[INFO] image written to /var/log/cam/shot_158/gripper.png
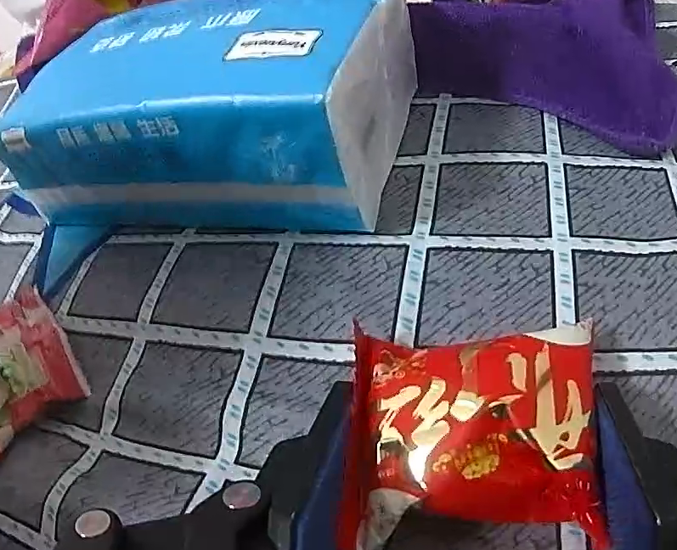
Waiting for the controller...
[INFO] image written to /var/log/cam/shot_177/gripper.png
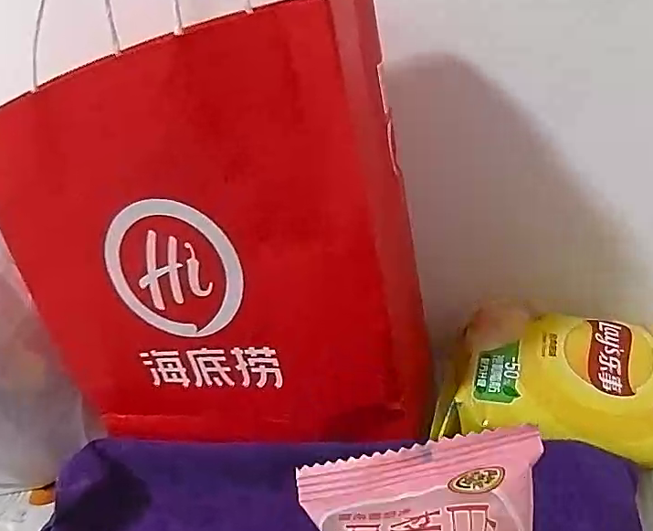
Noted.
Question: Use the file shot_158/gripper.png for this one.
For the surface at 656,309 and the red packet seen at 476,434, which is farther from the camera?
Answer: the surface at 656,309

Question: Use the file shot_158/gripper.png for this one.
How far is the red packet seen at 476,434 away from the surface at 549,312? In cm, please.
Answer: about 5.2 centimetres

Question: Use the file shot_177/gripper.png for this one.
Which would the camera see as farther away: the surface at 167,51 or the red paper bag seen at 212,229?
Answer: the red paper bag seen at 212,229

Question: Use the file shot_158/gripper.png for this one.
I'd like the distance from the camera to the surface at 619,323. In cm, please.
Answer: about 12.2 centimetres

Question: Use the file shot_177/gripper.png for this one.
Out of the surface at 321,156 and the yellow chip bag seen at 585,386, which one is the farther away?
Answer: the yellow chip bag seen at 585,386

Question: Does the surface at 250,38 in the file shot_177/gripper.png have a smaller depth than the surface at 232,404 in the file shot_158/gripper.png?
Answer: no

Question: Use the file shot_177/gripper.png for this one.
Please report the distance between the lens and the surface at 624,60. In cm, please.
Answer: about 30.3 centimetres

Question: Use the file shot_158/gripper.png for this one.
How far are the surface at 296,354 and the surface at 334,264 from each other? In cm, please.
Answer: about 3.1 centimetres

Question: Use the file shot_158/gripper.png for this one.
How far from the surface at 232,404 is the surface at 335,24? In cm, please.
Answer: about 11.0 centimetres

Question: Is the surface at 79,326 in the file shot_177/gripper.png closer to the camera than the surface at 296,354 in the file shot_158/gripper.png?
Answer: no

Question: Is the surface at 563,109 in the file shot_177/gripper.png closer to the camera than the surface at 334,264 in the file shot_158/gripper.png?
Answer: no

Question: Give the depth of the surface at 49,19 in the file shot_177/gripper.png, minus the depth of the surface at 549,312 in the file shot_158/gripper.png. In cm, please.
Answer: 22.9 centimetres

